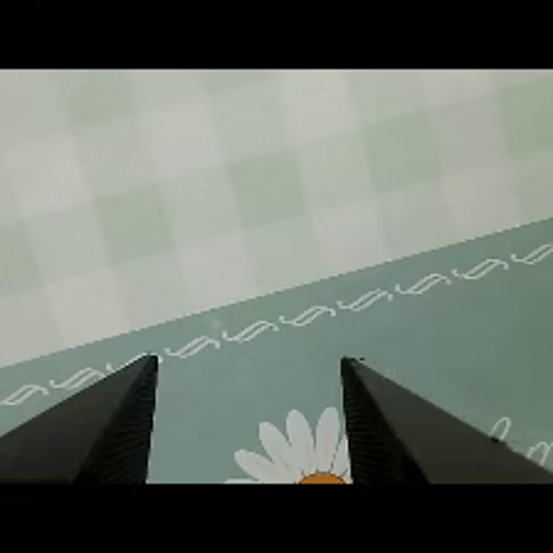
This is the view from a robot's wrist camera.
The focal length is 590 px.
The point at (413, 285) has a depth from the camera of 34.8 centimeters.
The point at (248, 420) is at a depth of 35.3 centimeters.
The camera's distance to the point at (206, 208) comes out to 33.8 centimeters.
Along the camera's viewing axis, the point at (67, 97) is 32.8 centimeters out.
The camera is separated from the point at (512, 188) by 34.3 centimeters.
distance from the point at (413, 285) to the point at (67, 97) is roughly 22.3 centimeters
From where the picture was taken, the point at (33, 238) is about 33.6 centimeters away.
